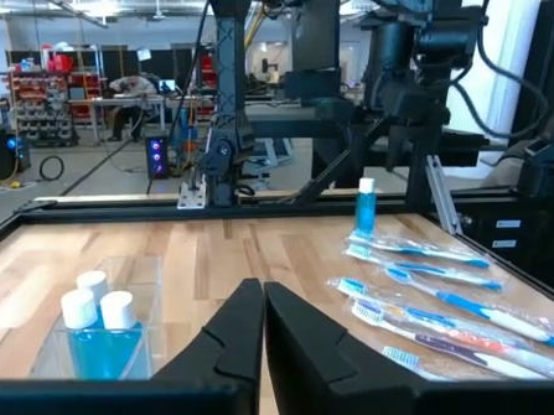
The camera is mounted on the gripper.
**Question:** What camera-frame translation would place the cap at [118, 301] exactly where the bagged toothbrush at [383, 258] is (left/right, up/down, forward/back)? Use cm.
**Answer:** right 30.2 cm, up 0.9 cm, forward 28.2 cm

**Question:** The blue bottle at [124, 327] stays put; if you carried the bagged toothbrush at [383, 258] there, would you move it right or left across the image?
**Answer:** left

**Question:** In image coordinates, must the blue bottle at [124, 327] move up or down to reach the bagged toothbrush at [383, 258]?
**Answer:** up

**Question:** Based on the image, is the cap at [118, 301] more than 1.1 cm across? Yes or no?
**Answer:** yes

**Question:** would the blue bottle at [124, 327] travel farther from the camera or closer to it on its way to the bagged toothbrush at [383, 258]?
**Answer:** farther

